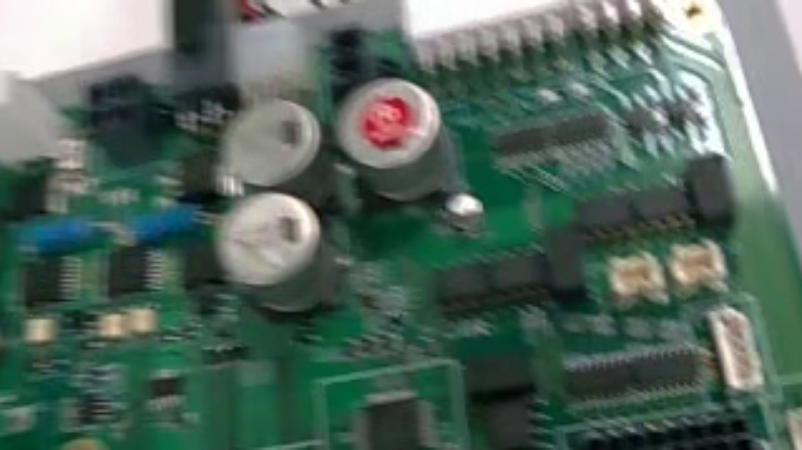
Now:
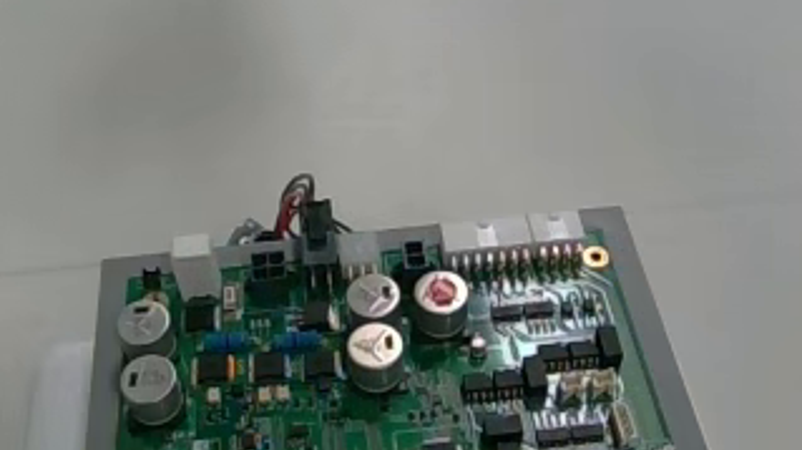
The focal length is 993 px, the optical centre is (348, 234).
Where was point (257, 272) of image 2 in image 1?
[100, 116]
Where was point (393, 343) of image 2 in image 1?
[299, 231]
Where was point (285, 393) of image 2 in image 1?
[147, 319]
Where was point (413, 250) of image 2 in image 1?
[344, 47]
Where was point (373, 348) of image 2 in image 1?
[259, 244]
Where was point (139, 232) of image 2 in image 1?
[117, 29]
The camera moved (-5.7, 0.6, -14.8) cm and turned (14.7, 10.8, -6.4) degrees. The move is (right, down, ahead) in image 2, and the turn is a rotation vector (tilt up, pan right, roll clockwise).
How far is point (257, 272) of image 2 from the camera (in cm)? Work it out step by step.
In image 1: (100, 116)
Lens distortion: small
Without the rotation = (100, 116) rotated by (-14.7, -10.8, 6.4) degrees = (-110, 333)
Disparity in x = -110 - 257 = -367 px
Pixels from centre = -110 - 348 = -458 px
Depth = (focal length * move right - pixels from centre * move ahead) / disparity = (993 * (-5.7) - (-458) * (-14.8)) / (-367) = (-5660.1 - 6778.4) / (-367) = -12438.5 / (-367) = 33.9 cm
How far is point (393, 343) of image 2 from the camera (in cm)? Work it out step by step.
In image 1: (299, 231)
Lens distortion: small
Without the rotation = (299, 231) rotated by (-14.7, -10.8, 6.4) degrees = (88, 478)
Disparity in x = 88 - 393 = -305 px
Pixels from centre = 88 - 348 = -260 px
Depth = (focal length * move right - pixels from centre * move ahead) / disparity = (993 * (-5.7) - (-260) * (-14.8)) / (-305) = (-5660.1 - 3848) / (-305) = -9508.1 / (-305) = 31.2 cm
